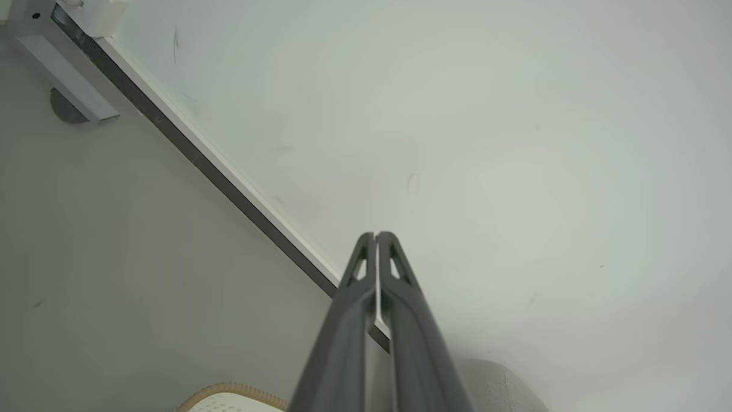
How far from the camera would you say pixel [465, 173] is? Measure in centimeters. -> 56
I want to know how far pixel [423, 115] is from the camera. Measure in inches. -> 20
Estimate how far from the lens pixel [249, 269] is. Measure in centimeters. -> 62
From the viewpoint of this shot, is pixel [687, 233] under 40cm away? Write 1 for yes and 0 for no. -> 0
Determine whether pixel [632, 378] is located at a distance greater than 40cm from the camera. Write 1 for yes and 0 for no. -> 1
